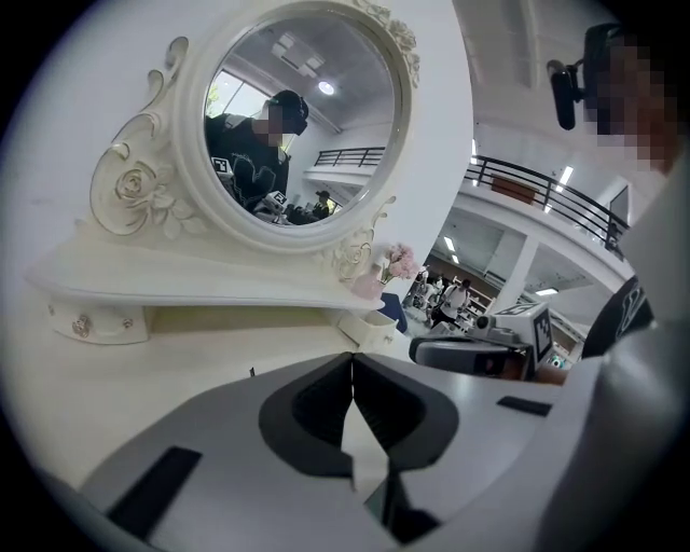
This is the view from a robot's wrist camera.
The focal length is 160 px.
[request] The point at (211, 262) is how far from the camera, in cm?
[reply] 24.7
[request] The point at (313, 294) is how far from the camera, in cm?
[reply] 34.4
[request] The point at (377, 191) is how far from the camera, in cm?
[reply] 42.6
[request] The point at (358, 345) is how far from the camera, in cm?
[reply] 40.1
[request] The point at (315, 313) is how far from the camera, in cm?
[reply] 45.7
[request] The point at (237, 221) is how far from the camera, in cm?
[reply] 24.1
